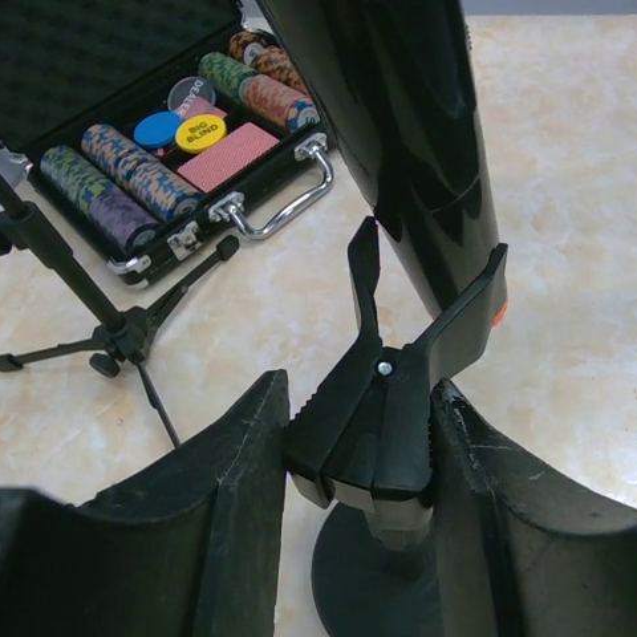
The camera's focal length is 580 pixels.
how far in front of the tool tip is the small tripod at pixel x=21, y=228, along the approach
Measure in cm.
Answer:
15.8 cm
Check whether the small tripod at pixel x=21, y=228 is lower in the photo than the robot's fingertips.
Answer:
no
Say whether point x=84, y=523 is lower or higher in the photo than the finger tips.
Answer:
lower
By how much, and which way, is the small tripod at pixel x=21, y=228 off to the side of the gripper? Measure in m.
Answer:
0.185 m to the left
